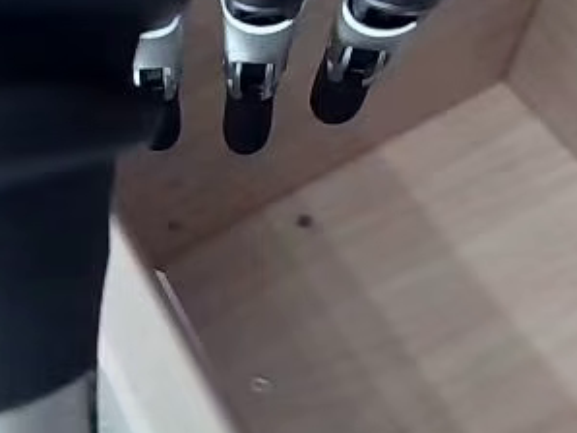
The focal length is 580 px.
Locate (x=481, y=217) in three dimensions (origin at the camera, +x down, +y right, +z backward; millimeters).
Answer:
(3, 130, -449)

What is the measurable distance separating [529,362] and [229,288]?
0.20 metres

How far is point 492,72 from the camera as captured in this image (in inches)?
19.04

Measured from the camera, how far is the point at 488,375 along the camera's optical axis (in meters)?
0.40

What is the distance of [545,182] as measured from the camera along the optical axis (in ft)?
1.52

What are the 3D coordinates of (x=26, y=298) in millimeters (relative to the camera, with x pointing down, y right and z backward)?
(9, -30, -62)

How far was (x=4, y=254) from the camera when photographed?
0.06 metres

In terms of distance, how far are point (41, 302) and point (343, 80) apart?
0.14 meters

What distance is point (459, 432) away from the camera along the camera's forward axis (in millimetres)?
378

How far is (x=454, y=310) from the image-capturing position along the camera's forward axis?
16.40 inches

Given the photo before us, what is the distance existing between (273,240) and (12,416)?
37.0cm

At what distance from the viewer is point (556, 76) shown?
0.46 meters

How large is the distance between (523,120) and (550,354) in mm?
177

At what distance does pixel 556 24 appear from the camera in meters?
0.45

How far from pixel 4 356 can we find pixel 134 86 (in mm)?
35

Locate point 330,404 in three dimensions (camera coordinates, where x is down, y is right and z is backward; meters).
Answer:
(0.122, 0.027, -0.381)

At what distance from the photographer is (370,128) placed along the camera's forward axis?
453 millimetres
